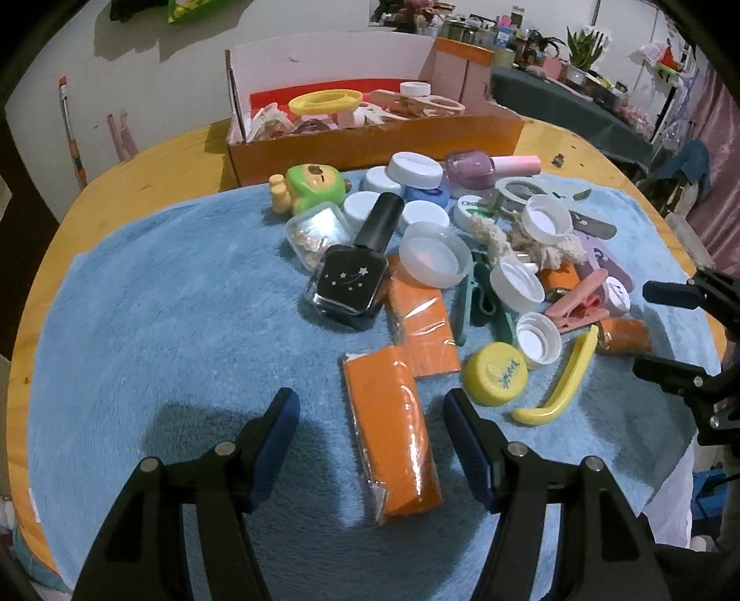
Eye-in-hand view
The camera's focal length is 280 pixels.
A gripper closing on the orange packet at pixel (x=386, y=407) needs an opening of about 2.8 centimetres.
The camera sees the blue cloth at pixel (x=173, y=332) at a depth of 13.2 centimetres.
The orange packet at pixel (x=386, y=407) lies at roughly 11.0 centimetres from the camera.
